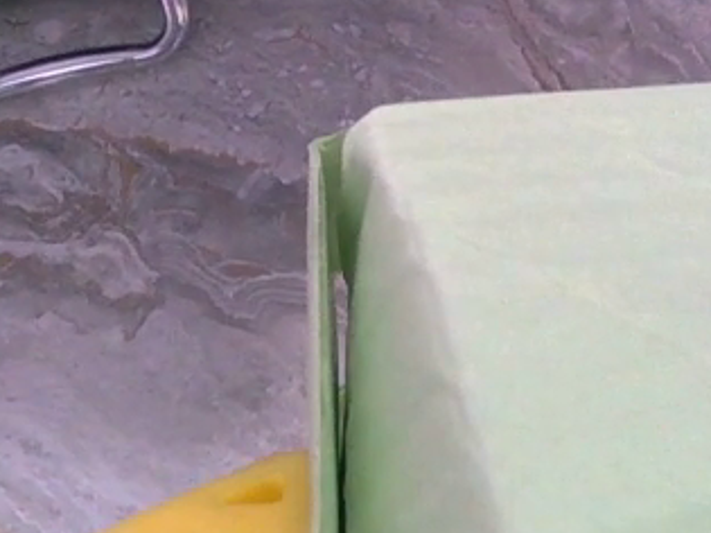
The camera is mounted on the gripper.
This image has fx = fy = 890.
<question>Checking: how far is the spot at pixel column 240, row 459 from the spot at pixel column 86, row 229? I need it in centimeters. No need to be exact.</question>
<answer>9</answer>
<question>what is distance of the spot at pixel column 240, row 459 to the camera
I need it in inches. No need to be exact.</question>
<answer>11</answer>
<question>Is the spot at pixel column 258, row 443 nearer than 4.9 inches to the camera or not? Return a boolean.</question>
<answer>False</answer>
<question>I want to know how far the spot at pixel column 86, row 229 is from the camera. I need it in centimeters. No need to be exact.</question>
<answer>29</answer>
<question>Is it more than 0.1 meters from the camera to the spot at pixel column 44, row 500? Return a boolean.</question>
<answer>True</answer>
